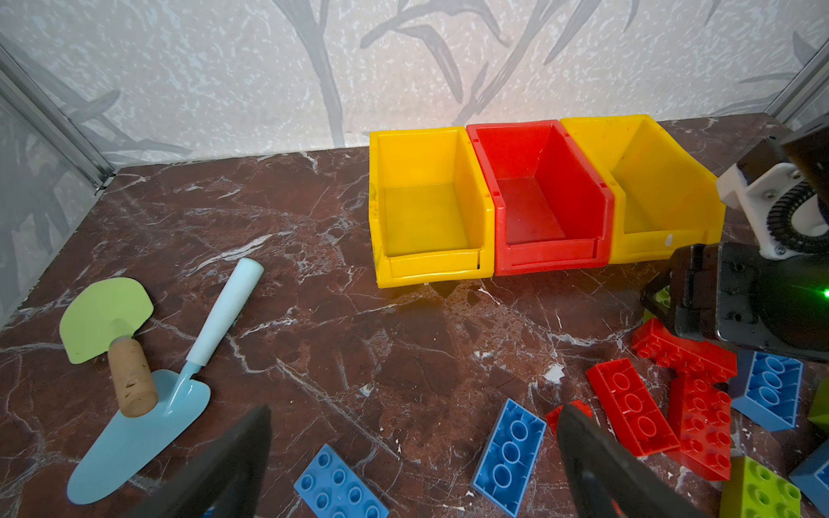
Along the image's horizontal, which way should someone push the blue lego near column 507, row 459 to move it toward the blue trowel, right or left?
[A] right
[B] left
B
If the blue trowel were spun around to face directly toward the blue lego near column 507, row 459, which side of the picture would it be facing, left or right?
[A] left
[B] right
B
